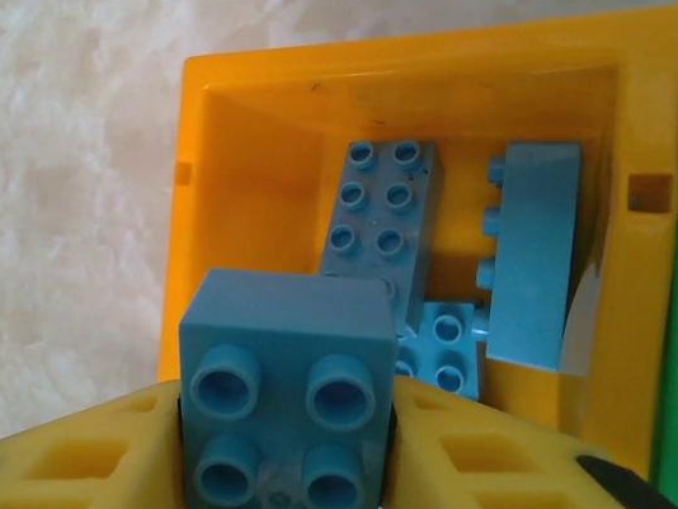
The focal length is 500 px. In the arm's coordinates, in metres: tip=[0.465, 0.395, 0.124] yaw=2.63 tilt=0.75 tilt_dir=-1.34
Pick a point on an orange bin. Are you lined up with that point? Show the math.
Orange bin: pixel (258, 147)
Spot straight below the gripper: (285, 403)
Error right in the image ≈ -0.042 m
Error up in the image ≈ 0.063 m
Image right, in the arm's axes = (cos(yaw), sin(yaw)) = (cos(2.63), sin(2.63)) = (-0.872, 0.490)
Image up, in the arm's axes = (-sin(yaw), cos(yaw)) = (-0.490, -0.872)
Move = error right × image right + error up × image up = -0.042 × (-0.872, 0.490) + 0.063 × (-0.490, -0.872) = (0.006, -0.076) m
Target = tip + move = (0.465, 0.395) + (0.006, -0.076) = (0.471, 0.319) m
Length of the move = √(0.006² + (-0.076)²) = 0.076 m
Lined up (within 0.02 m)? 0.076 ≥ 0.02, so no
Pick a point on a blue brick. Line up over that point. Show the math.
Blue brick: pixel (288, 392)
Spot straight below the gripper: (285, 403)
Error right in the image ≈ 0.011 m
Error up in the image ≈ 0.009 m
Image right, in the arm's axes = (cos(yaw), sin(yaw)) = (cos(2.63), sin(2.63)) = (-0.872, 0.490)
Image up, in the arm's axes = (-sin(yaw), cos(yaw)) = (-0.490, -0.872)
Move = error right × image right + error up × image up = 0.011 × (-0.872, 0.490) + 0.009 × (-0.490, -0.872) = (-0.014, -0.002) m
Target = tip + move = (0.465, 0.395) + (-0.014, -0.002) = (0.451, 0.393) m
Length of the move = √((-0.014)² + (-0.002)²) = 0.014 m
Already lined up (within 0.02 m)? 0.014 < 0.02, so yes
